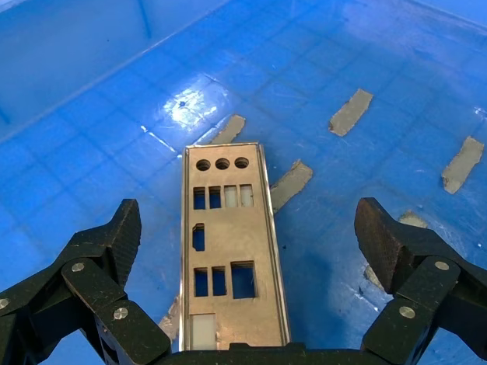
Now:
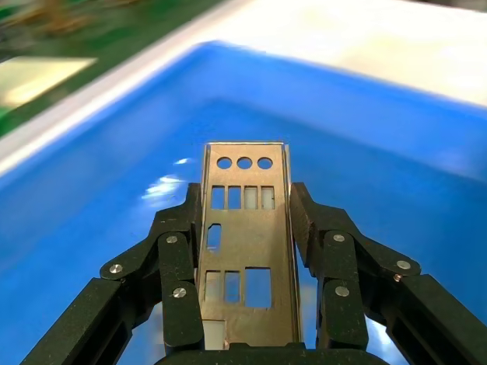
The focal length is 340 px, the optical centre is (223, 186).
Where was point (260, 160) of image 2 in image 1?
moved
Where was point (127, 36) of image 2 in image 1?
out of view
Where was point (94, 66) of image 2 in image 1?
out of view
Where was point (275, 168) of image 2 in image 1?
moved
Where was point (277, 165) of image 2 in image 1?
moved
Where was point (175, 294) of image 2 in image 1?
on the gripper
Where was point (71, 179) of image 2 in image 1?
[134, 41]
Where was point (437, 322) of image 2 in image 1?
on the gripper
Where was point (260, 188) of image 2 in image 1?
moved
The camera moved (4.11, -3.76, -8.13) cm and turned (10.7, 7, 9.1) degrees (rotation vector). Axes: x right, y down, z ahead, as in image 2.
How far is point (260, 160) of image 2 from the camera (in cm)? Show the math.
Same point in image 1: it moved, so can't triangulate
Depth by eye: about 18.1 cm
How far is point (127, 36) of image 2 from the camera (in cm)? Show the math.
Same point in image 1: out of view, so can't triangulate
Depth by eye: about 381.9 cm
